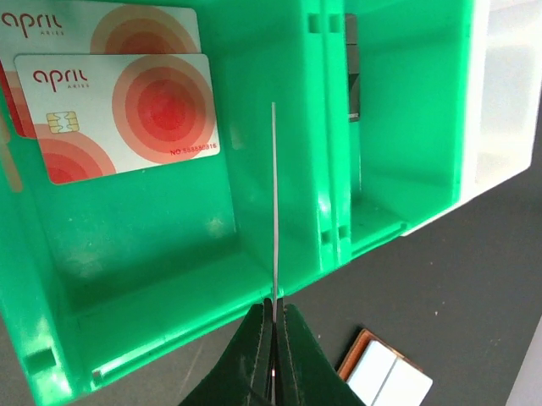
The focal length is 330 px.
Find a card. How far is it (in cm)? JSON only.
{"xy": [110, 114], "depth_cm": 15.6}
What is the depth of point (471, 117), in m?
0.206
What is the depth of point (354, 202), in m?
0.273
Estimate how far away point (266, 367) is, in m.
0.060
